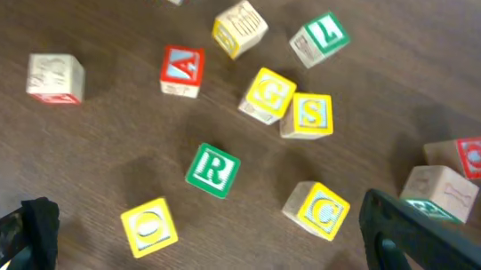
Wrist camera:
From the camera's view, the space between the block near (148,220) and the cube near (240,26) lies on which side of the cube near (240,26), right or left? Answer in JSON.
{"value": "left"}

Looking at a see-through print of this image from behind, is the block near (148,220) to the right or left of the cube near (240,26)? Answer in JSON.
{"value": "right"}

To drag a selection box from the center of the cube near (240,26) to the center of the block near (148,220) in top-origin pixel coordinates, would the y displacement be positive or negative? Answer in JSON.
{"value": "positive"}

